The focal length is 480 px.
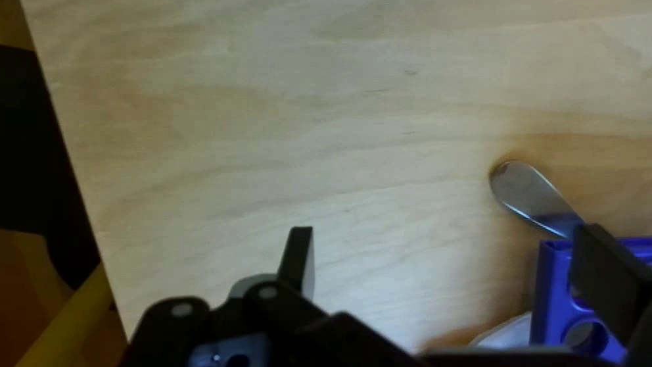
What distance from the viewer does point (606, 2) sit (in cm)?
22.9

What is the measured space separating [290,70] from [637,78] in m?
0.18

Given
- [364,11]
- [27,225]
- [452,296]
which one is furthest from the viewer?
[27,225]

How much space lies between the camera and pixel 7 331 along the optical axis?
1.23 m

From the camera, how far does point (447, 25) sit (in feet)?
0.76

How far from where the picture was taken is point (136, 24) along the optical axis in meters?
0.23

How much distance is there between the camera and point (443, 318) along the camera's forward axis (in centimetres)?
29.4

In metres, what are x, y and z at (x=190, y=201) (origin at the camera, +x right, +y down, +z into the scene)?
(-0.073, 0.010, 0.266)

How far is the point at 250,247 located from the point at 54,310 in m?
1.14

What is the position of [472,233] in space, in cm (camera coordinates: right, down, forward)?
(8.3, 2.8, 27.0)

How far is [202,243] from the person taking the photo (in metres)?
0.28

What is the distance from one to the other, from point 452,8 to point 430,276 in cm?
14.9

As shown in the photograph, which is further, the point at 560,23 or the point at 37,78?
the point at 37,78

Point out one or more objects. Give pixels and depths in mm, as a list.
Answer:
- metal utensil handle [526, 195]: 259 mm

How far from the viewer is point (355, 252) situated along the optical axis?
27.6 cm

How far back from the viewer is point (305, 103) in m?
0.24

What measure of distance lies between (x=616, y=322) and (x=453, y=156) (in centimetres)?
13.6

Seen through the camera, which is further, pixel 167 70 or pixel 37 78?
pixel 37 78
